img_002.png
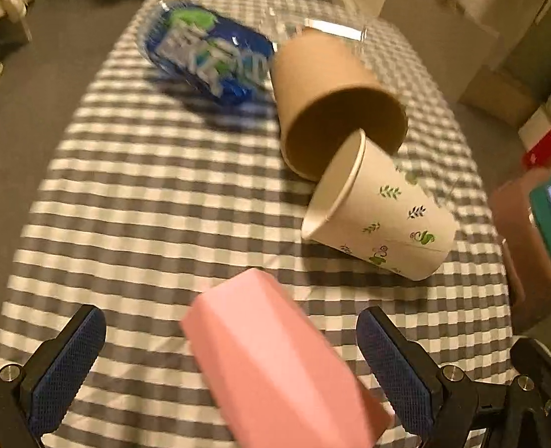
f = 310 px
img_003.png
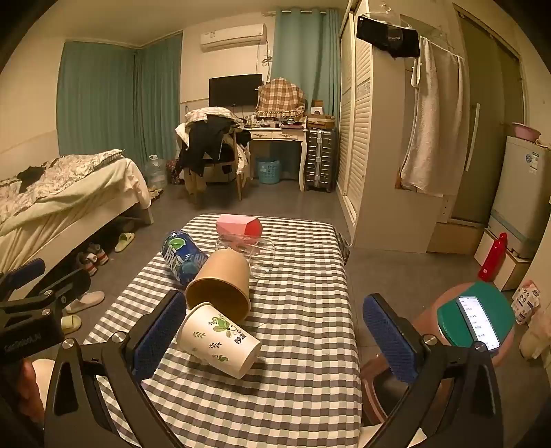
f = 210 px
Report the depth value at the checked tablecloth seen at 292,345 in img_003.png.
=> The camera is 24.3 centimeters from the checked tablecloth seen at 292,345 in img_003.png.
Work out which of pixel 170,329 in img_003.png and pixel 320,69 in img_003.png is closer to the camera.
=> Pixel 170,329 in img_003.png is closest.
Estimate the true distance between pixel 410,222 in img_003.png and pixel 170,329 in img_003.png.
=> Approximately 144.2 centimeters.
